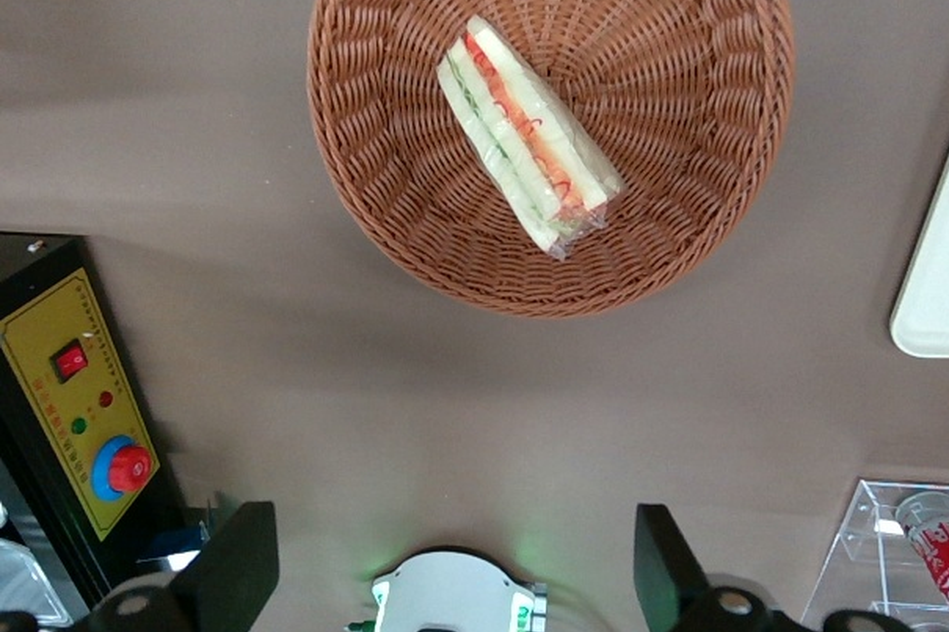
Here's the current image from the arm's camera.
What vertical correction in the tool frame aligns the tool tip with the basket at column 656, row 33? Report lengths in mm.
Up by 191 millimetres.
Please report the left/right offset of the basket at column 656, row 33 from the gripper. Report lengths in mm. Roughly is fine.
Right by 108 millimetres.
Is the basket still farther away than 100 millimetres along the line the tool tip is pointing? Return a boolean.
True
